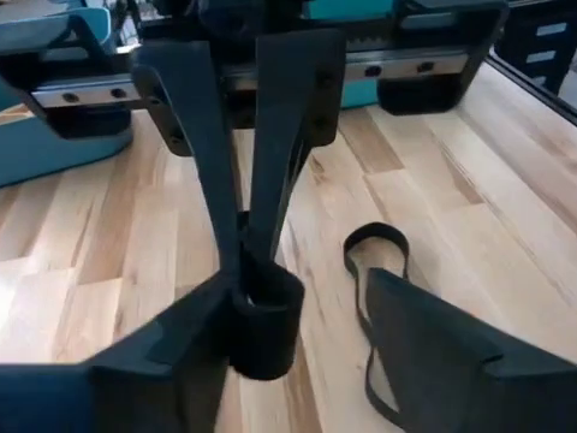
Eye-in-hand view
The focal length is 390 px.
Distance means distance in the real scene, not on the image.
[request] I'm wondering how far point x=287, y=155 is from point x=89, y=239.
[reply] Point x=89, y=239 and point x=287, y=155 sit about 0.286 m from each other.
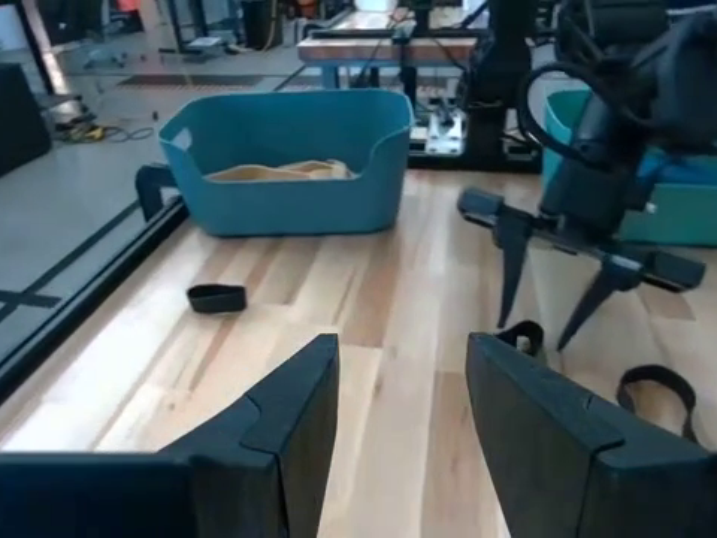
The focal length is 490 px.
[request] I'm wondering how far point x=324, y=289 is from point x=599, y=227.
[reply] Point x=599, y=227 and point x=324, y=289 sit about 0.246 m from each other.
